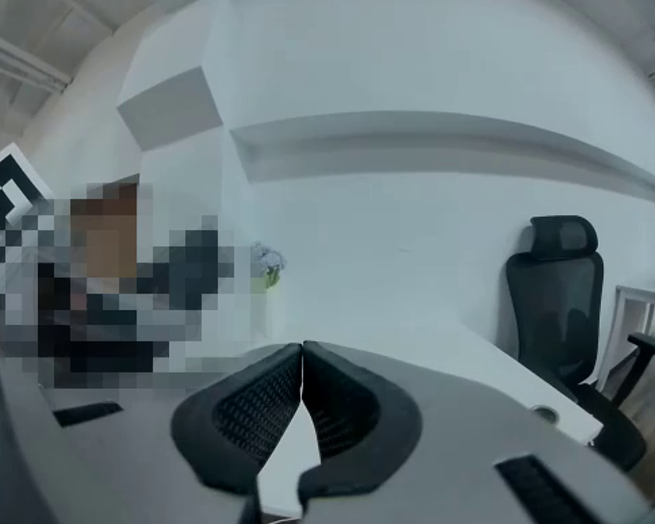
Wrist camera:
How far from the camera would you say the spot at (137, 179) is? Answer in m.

0.64 m

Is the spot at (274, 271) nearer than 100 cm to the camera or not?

Yep

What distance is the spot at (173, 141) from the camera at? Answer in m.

0.54 m

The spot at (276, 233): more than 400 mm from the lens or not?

Yep

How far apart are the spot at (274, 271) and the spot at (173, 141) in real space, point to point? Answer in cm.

61 cm

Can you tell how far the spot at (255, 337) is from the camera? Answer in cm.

67 cm

